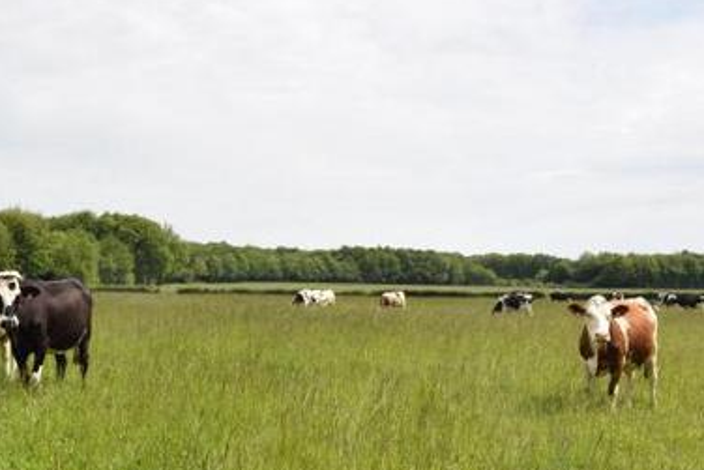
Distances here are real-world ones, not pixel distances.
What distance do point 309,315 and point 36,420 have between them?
638 inches

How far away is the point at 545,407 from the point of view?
37.3 feet

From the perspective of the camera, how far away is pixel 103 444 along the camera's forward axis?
673 cm

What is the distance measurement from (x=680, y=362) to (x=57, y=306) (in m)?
12.9

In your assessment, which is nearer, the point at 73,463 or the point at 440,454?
the point at 73,463

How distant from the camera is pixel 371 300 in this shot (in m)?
50.3

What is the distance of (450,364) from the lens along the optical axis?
1417 centimetres

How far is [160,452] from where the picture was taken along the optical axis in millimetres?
6618

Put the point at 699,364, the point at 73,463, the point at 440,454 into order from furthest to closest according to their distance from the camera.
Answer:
the point at 699,364
the point at 440,454
the point at 73,463

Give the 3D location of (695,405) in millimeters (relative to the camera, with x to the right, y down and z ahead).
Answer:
(5033, 2537, 12279)

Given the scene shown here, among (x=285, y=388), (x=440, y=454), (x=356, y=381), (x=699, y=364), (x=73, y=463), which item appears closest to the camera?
(x=73, y=463)

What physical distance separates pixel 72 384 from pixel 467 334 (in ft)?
37.7

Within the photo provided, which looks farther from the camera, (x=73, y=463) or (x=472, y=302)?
(x=472, y=302)

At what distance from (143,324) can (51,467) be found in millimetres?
12303

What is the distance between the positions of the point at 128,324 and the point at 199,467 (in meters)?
12.9

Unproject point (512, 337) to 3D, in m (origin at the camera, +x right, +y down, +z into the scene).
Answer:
(3.79, 2.50, 19.33)

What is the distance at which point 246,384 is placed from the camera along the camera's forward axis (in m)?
9.62

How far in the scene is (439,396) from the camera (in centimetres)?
1045

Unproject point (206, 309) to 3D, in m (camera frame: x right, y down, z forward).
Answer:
(-4.69, 2.41, 23.97)

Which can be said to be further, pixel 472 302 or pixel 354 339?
pixel 472 302

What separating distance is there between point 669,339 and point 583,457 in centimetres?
1476

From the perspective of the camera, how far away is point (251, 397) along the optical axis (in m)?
8.80

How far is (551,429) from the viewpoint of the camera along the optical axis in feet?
31.8
